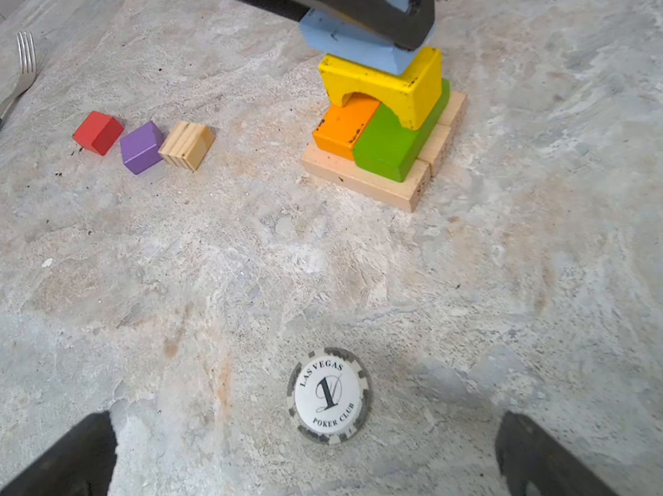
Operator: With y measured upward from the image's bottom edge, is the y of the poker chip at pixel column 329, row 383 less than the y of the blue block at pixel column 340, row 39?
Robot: yes
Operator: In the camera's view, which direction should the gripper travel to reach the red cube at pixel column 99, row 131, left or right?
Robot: left
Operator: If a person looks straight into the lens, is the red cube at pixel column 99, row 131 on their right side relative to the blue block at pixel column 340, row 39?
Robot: yes
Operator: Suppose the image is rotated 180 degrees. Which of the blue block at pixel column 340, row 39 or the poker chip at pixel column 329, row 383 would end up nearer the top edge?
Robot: the poker chip
